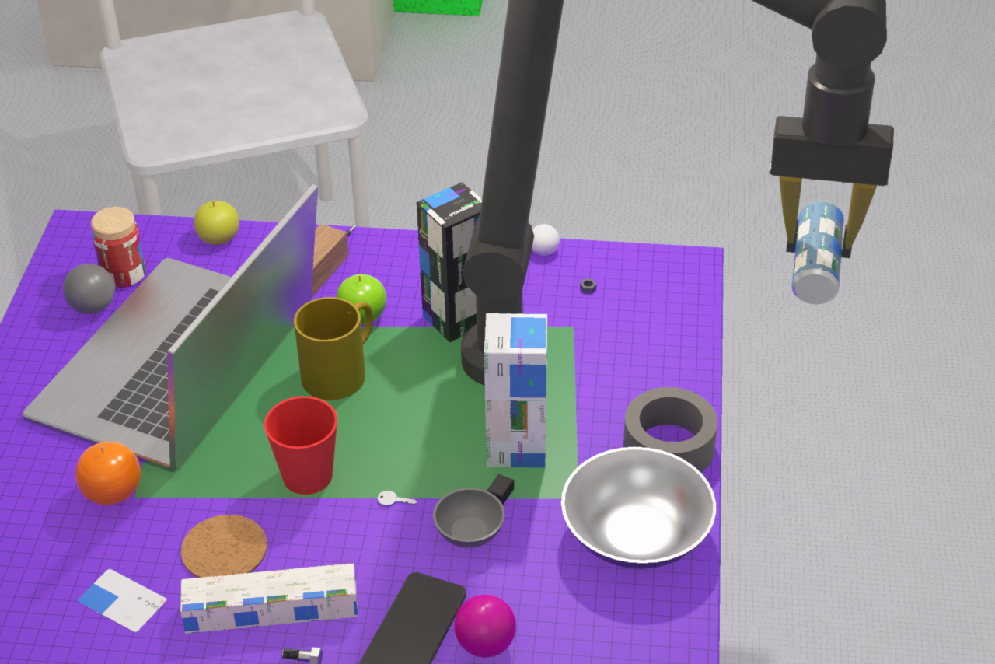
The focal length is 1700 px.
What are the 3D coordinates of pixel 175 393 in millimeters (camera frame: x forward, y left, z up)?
(1941, 367, -70)

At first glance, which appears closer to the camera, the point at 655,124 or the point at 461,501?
the point at 461,501

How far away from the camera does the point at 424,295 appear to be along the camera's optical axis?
7.267 feet

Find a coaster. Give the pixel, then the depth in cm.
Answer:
[224, 546], 195.2 cm

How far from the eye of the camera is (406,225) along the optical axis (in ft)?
11.737

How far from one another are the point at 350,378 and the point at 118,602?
40.6 centimetres

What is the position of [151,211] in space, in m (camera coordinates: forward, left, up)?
(3.053, 0.620, 0.215)

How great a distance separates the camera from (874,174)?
1869 millimetres

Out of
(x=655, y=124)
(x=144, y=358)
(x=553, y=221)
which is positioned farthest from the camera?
(x=655, y=124)

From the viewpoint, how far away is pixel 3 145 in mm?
3804

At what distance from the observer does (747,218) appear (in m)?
3.580

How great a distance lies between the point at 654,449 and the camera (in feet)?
6.555

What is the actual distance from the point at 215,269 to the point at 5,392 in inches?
13.19

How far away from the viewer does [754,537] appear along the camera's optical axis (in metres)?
2.933

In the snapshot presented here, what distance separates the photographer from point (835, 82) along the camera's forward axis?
5.879 feet

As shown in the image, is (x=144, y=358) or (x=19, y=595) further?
(x=144, y=358)

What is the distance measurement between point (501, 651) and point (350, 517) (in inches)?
10.92

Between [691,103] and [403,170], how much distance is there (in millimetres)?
693

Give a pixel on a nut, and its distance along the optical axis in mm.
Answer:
(586, 284), 2285 mm
